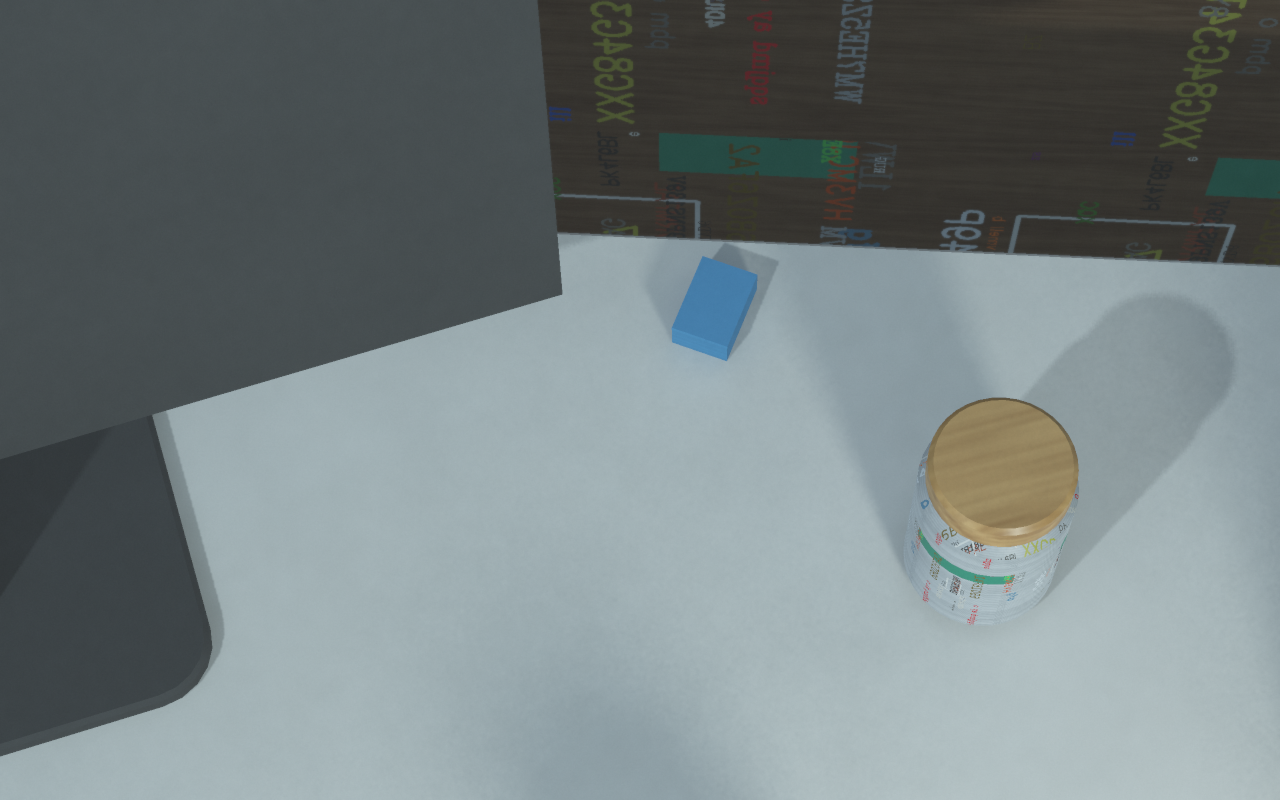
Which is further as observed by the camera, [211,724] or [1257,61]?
[1257,61]

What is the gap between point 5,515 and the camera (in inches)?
43.66

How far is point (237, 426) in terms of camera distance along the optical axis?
44.68 inches

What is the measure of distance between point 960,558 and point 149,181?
1.104 feet

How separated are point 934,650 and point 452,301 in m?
0.24

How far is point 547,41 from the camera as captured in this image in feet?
5.30

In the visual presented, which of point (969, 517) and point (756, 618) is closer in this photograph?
point (969, 517)

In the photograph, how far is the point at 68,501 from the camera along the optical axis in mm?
1111

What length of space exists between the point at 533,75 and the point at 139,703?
32.1 cm

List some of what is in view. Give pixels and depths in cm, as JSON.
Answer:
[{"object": "block", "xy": [714, 308], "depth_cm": 113.9}]

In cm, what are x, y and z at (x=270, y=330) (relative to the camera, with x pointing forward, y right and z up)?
(101.1, -13.5, 2.5)

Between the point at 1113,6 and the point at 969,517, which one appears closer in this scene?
the point at 969,517

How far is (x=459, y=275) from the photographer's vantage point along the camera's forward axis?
3.345 ft

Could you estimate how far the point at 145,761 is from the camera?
1.08 m

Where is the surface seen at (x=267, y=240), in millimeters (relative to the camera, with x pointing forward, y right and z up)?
(953, -128, 55)

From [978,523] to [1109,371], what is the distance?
0.16 meters

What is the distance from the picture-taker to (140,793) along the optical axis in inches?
42.13

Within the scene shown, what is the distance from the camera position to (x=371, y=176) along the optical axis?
0.94m
